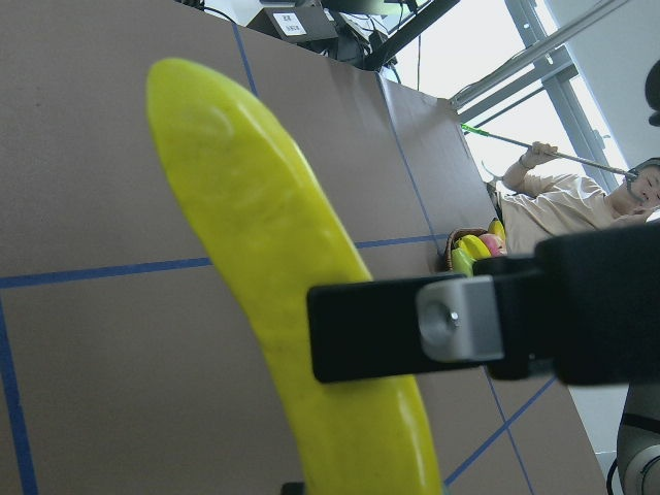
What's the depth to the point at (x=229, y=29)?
0.767 meters
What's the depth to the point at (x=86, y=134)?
0.520 meters
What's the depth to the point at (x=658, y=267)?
0.083 meters
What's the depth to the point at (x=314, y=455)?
0.119 meters
